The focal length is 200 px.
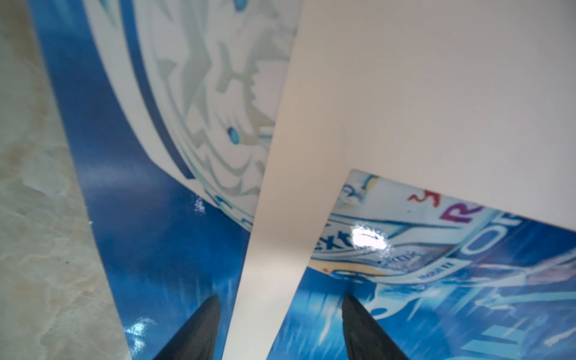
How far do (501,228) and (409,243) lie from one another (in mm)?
31

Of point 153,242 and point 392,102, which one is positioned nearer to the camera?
point 392,102

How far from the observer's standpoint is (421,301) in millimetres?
93

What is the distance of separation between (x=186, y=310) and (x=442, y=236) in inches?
4.70

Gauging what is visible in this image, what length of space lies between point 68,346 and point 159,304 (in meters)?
0.085

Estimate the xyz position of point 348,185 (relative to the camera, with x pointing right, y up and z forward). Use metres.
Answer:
(0.023, 0.001, 0.066)

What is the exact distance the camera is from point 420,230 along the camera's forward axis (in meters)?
0.074

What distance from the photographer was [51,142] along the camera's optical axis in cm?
6.2

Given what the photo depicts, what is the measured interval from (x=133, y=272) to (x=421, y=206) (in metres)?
0.120

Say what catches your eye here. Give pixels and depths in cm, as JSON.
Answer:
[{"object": "mat", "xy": [405, 93], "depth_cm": 5.3}]

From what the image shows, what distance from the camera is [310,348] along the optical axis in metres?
0.117

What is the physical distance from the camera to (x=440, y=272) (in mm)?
84

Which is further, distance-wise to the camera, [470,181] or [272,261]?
[272,261]

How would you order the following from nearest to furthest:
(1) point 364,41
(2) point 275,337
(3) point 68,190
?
(1) point 364,41
(3) point 68,190
(2) point 275,337

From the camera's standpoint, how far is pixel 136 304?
3.98 inches

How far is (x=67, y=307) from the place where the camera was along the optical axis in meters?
0.104

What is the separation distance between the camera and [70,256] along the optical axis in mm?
87

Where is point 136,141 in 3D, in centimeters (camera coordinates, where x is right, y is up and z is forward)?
(-4.4, 1.4, 6.1)
